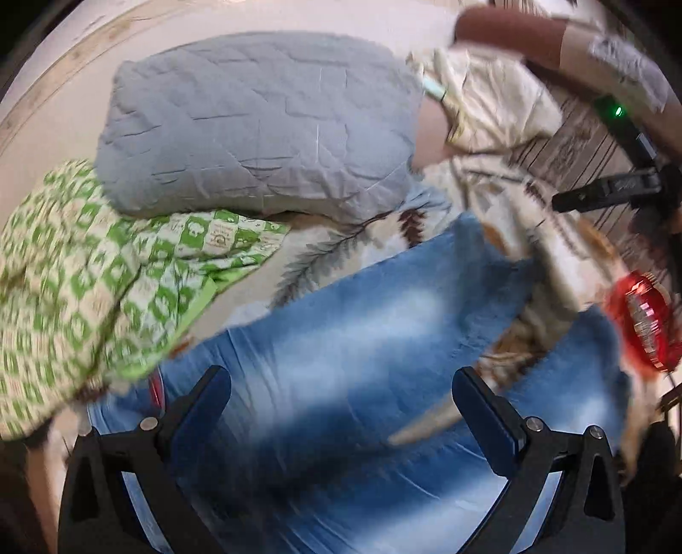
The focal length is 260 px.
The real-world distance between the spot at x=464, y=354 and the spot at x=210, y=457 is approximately 256 mm.
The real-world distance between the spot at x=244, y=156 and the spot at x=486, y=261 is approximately 345 mm.
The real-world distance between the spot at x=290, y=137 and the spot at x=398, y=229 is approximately 203 mm.
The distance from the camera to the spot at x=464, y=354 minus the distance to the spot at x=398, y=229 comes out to -144 mm.
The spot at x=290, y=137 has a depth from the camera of 294 mm.
